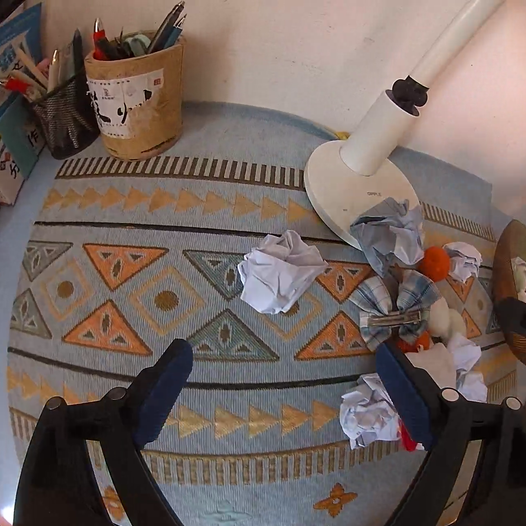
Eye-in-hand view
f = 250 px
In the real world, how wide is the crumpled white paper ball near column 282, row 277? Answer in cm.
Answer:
6.1 centimetres
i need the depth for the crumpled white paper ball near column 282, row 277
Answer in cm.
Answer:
16.7 centimetres
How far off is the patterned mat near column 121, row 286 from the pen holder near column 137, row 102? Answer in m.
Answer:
0.159 metres
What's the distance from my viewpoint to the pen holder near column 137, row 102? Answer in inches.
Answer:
6.0 inches
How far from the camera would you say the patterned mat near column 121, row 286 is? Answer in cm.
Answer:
17.7 centimetres
